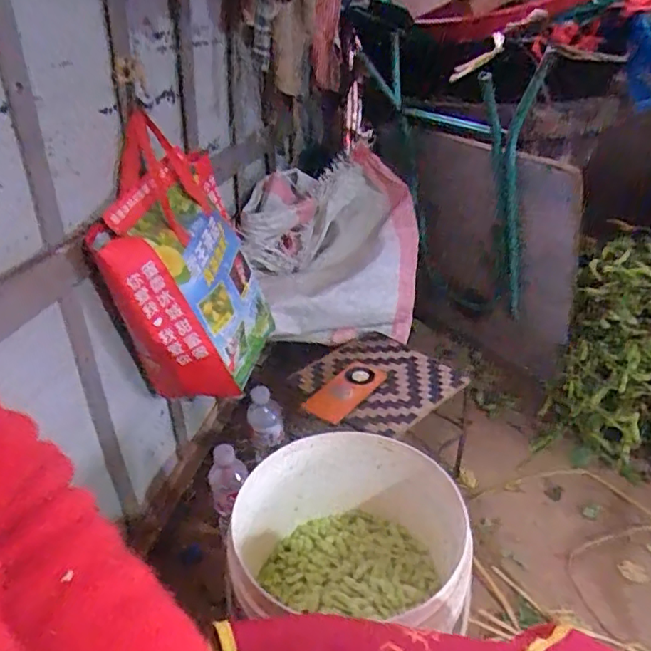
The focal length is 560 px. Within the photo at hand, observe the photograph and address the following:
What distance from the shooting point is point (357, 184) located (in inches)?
45.49

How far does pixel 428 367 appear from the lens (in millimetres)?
979

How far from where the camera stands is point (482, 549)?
944mm

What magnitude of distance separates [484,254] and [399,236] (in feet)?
1.04

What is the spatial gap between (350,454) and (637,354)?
67.4cm

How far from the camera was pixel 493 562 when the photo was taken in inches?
36.13

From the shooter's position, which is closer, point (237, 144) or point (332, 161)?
point (237, 144)

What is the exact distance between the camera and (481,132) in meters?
1.07

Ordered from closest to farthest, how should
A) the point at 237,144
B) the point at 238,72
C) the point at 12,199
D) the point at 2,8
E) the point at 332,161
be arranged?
the point at 2,8 < the point at 12,199 < the point at 238,72 < the point at 237,144 < the point at 332,161

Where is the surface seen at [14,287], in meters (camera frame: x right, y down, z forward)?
(-0.330, -0.040, 0.597)

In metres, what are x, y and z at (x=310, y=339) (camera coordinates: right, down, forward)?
(-0.029, 0.026, 1.053)

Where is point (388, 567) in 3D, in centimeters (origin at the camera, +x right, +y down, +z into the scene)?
(8.1, 31.0, 72.0)

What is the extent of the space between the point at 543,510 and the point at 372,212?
646 mm

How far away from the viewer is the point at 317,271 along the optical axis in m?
1.08

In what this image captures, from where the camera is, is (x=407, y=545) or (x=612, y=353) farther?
(x=612, y=353)

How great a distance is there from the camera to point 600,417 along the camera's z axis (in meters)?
1.08

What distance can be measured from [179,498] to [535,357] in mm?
926

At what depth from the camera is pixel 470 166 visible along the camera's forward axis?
1.17 m

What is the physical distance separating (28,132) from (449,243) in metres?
1.03

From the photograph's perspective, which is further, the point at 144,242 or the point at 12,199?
the point at 144,242

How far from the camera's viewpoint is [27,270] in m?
0.61

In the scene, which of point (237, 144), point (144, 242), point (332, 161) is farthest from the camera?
point (332, 161)

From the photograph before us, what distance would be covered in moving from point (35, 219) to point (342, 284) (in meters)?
0.55
